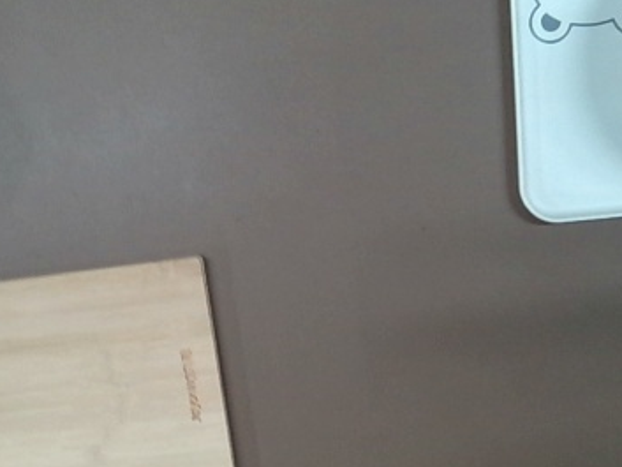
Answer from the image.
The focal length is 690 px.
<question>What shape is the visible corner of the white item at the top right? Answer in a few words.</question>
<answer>A rounded corner</answer>
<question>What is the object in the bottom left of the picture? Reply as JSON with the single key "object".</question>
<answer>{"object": "wooden board"}</answer>
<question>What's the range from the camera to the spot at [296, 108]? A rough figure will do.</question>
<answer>~611 millimeters</answer>
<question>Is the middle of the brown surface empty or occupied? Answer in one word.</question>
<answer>Empty</answer>
